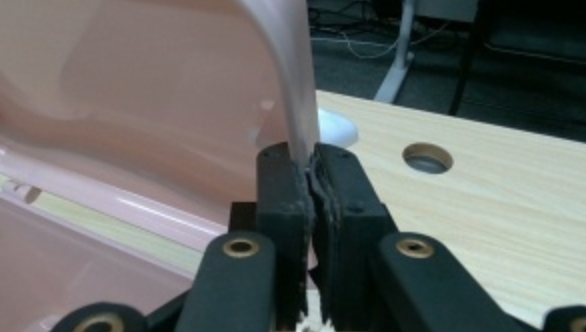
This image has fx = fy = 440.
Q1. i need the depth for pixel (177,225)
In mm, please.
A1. Pixel (177,225) has a depth from the camera of 206 millimeters.

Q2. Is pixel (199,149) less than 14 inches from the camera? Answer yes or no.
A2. yes

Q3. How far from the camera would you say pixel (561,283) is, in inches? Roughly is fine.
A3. The distance from the camera to pixel (561,283) is 14 inches.

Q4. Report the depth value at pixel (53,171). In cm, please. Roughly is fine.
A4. The depth of pixel (53,171) is 22 centimeters.

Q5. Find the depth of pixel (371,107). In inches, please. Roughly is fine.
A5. Relative to the camera, pixel (371,107) sits at a depth of 21 inches.

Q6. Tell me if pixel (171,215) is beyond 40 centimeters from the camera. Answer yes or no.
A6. no

